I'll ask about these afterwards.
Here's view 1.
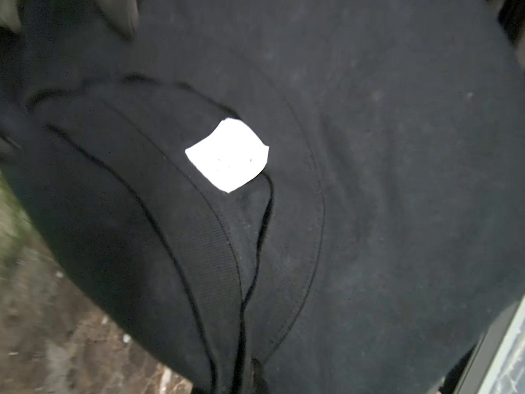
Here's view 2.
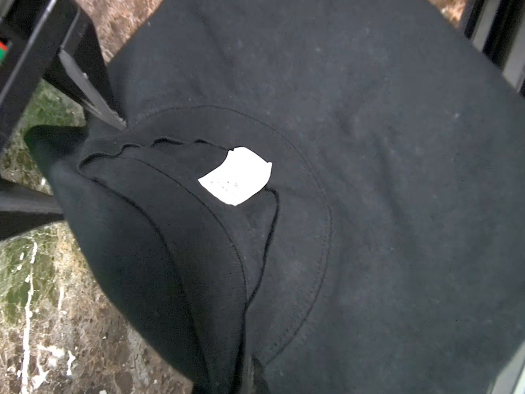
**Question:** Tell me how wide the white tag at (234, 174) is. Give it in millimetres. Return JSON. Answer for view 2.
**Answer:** {"value_mm": 34}

